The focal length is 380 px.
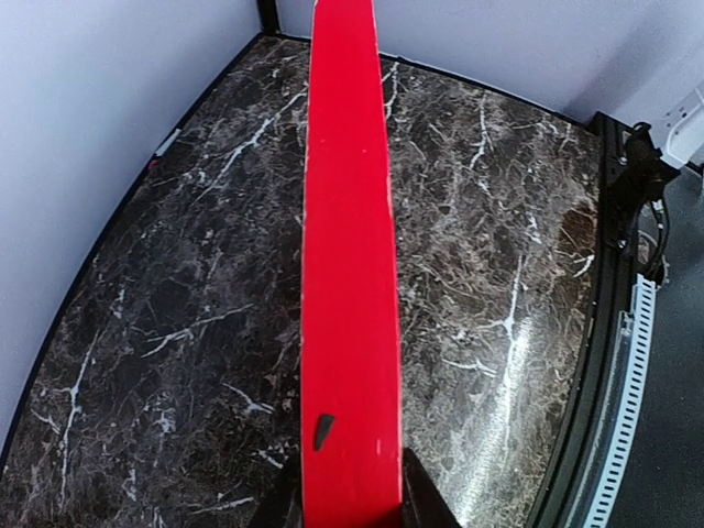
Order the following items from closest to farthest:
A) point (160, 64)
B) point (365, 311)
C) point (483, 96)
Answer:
point (365, 311)
point (160, 64)
point (483, 96)

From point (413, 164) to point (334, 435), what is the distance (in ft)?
1.70

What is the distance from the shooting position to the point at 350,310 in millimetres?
79

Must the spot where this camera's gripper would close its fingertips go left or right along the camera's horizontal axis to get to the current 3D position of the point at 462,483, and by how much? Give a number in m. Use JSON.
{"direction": "right", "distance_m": 0.137}

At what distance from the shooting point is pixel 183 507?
0.37 meters

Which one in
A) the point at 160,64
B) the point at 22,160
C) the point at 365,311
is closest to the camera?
the point at 365,311

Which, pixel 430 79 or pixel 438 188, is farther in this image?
pixel 430 79

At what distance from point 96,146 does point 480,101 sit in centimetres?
63.5

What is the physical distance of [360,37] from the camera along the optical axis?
0.11 m

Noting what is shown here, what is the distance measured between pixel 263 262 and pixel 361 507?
44.0cm

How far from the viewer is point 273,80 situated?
2.059ft

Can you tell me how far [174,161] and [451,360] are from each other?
51.5cm

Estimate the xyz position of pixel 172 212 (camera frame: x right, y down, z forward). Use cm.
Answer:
(-25.6, -7.9, 52.6)

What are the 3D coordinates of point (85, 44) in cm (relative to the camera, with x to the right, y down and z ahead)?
(-34.8, -29.9, 36.7)

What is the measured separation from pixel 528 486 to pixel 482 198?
15.57 inches

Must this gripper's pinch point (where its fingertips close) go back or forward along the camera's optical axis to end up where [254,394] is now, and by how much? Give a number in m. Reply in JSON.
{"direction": "forward", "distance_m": 0.333}

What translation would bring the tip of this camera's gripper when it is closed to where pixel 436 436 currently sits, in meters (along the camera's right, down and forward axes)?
(0.106, 0.143, 0.306)

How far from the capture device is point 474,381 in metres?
0.42

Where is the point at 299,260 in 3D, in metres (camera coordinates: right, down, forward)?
(-0.055, -0.007, 0.489)

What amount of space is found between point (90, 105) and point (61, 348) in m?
0.36

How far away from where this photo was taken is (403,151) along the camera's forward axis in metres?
0.55

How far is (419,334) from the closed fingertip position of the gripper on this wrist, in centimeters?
36.6

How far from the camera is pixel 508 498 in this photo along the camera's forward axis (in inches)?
14.23

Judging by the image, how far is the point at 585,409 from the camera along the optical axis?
0.39 m

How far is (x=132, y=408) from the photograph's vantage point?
1.368 ft

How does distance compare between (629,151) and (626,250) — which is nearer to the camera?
(629,151)

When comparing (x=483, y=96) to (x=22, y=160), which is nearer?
(x=22, y=160)
